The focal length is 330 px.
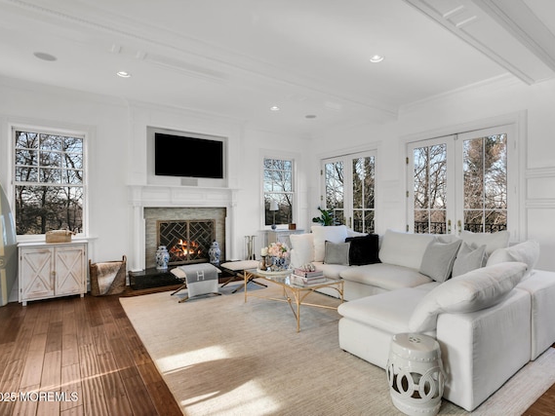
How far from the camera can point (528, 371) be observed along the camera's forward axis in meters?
2.30

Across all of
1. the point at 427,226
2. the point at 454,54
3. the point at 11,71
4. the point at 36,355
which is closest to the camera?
the point at 36,355

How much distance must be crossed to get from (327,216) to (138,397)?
15.4ft

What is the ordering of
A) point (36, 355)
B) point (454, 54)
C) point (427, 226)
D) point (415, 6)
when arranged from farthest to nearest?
point (427, 226)
point (454, 54)
point (36, 355)
point (415, 6)

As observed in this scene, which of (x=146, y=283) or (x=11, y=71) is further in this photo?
(x=146, y=283)

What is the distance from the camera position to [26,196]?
460cm

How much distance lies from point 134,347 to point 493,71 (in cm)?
478

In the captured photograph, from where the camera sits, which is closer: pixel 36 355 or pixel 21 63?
pixel 36 355

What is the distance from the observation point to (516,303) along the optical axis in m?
2.20

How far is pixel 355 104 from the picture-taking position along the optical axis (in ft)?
15.1

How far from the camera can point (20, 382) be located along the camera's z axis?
235cm

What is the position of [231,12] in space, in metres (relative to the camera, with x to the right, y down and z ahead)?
(-0.37, -1.58, 2.69)

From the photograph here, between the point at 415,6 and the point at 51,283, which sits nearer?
the point at 415,6

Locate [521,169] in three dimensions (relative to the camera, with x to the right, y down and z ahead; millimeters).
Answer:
(2920, -467, 3828)

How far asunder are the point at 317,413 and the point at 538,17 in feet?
11.7

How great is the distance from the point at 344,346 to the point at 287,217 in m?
4.34

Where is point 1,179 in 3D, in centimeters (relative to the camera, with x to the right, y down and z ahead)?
(-345, -35, 430)

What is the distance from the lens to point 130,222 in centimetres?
512

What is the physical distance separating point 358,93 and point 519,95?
1.92 metres

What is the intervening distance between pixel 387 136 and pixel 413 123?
51 centimetres

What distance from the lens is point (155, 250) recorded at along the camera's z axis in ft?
17.8

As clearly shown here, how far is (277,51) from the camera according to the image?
3337 mm

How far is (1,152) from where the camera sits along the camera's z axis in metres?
4.31
